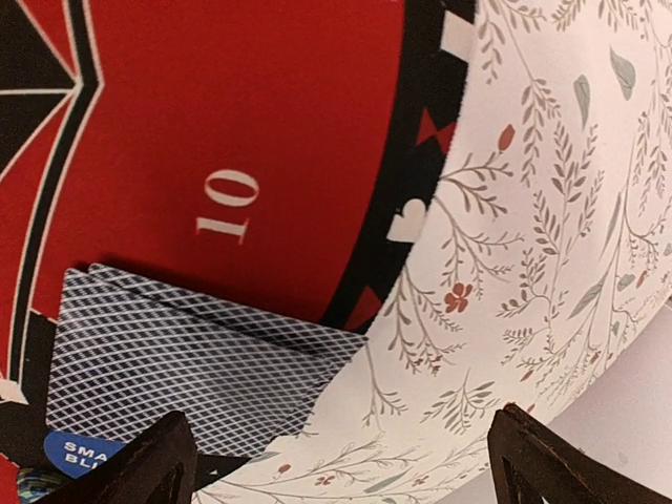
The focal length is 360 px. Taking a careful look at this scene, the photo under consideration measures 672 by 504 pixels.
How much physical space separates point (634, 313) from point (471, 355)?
208 mm

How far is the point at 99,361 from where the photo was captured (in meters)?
0.089

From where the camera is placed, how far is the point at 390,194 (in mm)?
101

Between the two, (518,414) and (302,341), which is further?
(302,341)

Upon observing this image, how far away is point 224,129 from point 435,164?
0.060 metres

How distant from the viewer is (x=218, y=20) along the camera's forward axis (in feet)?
0.218

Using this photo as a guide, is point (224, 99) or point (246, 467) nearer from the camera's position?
point (224, 99)

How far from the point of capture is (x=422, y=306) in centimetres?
13.0

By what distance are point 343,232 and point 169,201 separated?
0.048 meters

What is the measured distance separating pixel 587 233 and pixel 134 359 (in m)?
0.200

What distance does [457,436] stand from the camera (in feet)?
0.645

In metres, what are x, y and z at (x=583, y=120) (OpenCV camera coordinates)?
(0.102, -0.054, 0.117)

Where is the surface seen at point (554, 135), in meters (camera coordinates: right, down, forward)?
(0.083, -0.044, 0.115)

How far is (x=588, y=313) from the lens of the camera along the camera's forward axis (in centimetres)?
18.9

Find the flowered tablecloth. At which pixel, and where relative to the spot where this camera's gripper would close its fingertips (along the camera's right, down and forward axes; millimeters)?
(546,263), offset (95, -46, 53)

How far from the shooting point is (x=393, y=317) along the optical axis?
0.127m

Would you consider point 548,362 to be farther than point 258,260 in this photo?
Yes

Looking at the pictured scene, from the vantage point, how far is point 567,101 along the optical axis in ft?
0.362
